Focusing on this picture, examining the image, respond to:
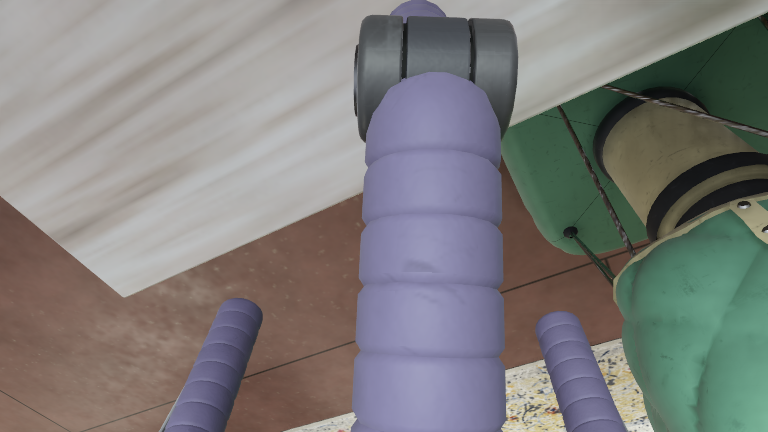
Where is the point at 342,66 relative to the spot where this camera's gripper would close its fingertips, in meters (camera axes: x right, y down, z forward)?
(-0.023, -0.072, 0.066)

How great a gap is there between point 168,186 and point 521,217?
992mm

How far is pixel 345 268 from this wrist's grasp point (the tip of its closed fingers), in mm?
1124

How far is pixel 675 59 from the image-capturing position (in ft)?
2.282

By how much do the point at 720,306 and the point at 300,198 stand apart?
0.316 meters

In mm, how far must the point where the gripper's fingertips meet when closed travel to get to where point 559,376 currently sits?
56

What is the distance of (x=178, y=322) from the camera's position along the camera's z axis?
139.8cm

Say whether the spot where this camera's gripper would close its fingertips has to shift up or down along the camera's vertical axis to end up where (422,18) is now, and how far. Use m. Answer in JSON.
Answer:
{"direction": "up", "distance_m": 0.029}

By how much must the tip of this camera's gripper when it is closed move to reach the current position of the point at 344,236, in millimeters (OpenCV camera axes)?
(-107, 44, 1046)

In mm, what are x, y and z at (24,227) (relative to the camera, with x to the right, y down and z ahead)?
(-938, 30, 1197)

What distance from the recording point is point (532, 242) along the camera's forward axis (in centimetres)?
116.6

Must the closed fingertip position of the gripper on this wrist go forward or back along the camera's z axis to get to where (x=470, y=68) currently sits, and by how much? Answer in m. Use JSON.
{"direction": "back", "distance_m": 0.085}

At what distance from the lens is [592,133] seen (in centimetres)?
77.1

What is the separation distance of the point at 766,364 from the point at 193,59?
0.374m

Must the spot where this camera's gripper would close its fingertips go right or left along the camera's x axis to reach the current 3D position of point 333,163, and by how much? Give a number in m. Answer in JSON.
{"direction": "left", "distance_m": 0.030}

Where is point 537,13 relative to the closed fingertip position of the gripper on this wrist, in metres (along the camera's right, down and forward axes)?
(0.055, -0.088, 0.051)

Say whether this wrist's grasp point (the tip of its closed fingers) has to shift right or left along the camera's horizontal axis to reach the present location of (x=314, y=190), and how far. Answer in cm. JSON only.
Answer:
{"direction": "left", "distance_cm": 4.1}

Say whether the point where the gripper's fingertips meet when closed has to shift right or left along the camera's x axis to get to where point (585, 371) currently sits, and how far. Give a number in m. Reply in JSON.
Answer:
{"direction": "right", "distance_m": 0.049}

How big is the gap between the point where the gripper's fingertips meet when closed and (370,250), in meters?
0.089

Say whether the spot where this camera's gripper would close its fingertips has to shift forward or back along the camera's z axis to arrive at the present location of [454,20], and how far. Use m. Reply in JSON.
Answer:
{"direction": "back", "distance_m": 0.084}
